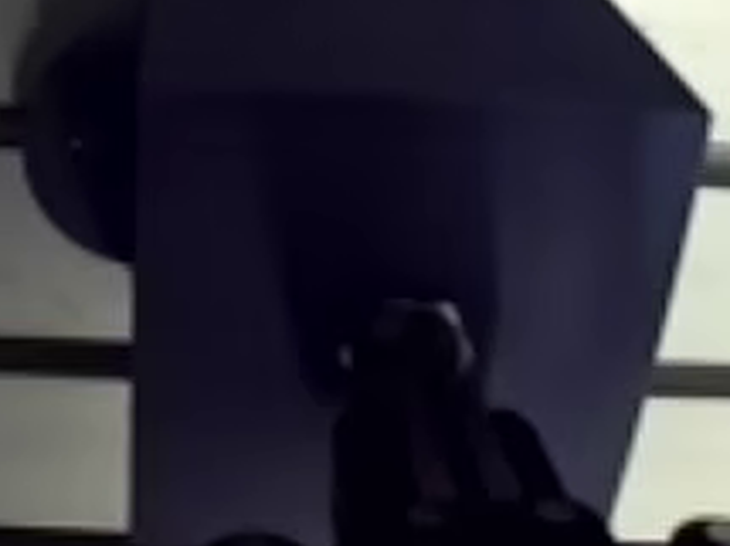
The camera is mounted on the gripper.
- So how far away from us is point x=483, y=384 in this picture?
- 0.180 metres
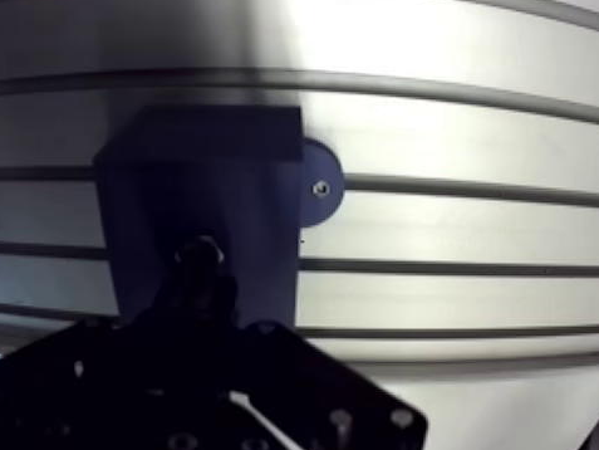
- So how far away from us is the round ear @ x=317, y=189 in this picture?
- 0.232 metres
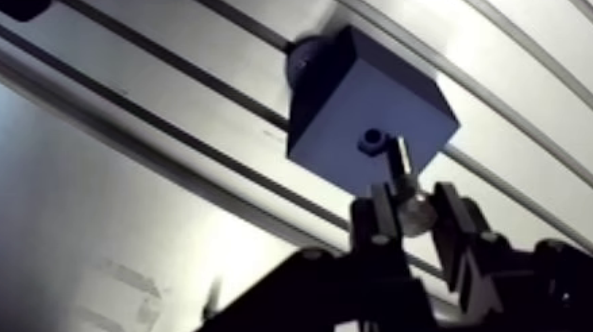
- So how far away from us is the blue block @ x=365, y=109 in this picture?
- 0.285 metres
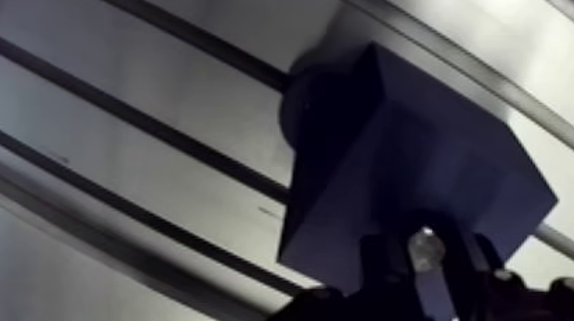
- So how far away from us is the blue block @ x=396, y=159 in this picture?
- 0.167 metres
